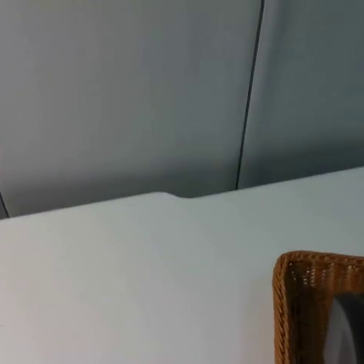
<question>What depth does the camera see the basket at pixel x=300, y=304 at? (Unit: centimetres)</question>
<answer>60.8</answer>
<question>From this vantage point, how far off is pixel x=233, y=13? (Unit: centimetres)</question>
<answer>63.0</answer>
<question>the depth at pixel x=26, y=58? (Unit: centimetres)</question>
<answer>61.2</answer>
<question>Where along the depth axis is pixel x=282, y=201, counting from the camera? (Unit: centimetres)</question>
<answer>76.5</answer>
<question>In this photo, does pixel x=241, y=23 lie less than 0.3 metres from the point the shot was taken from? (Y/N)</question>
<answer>N</answer>
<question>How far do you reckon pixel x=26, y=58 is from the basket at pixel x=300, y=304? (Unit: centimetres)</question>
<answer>47.8</answer>
